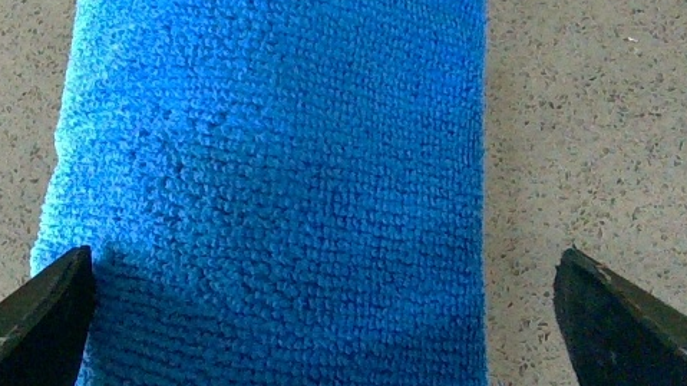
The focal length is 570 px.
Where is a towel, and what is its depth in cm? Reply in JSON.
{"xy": [268, 128], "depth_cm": 9.7}
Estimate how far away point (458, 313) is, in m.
0.102
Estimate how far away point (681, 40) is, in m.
0.255
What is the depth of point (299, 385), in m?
0.091
